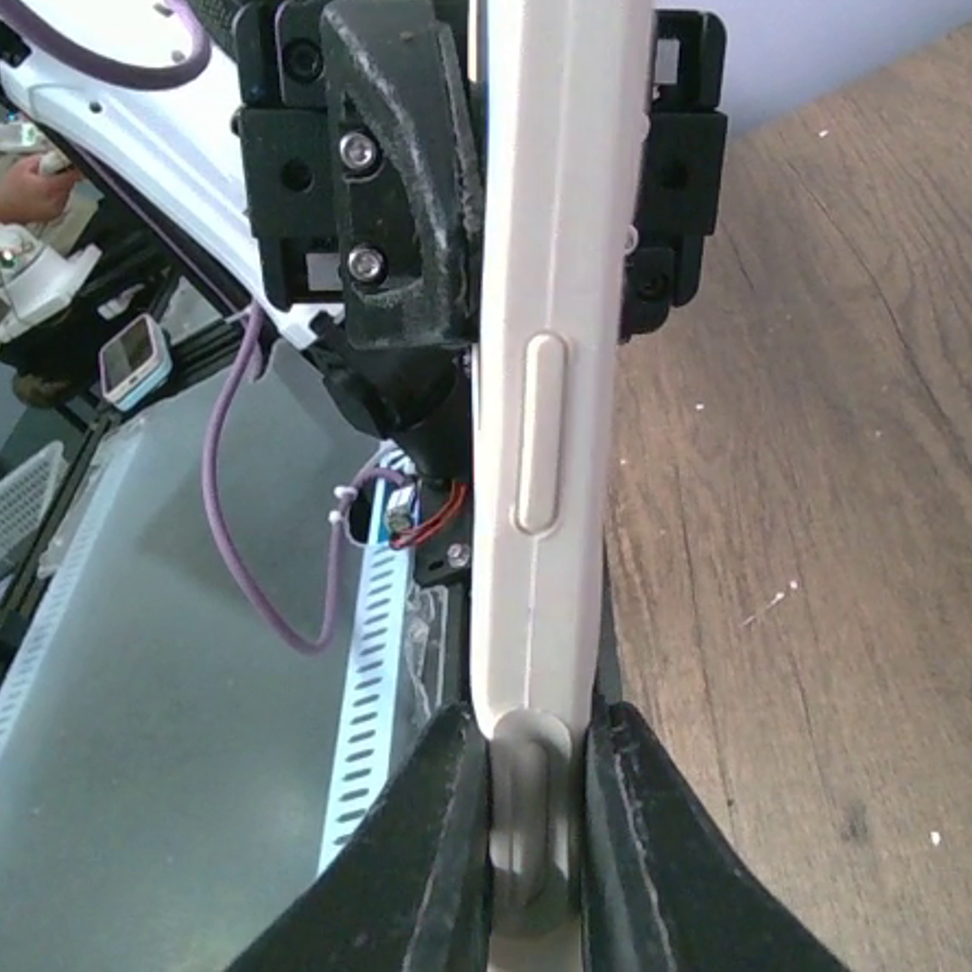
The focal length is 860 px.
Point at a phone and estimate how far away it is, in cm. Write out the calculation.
Pixel: (138, 361)
Endpoints: (104, 390), (165, 337)
Apparent size = √((165 - 104)² + (390 - 337)²) = 81 px
Real size ≈ 8.9 cm
Distance = focal length × real size / apparent size = 860 × 8.9 / 81 = 94.5 cm
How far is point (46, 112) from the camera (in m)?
0.415
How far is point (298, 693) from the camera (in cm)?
51.9
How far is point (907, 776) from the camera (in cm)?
32.0
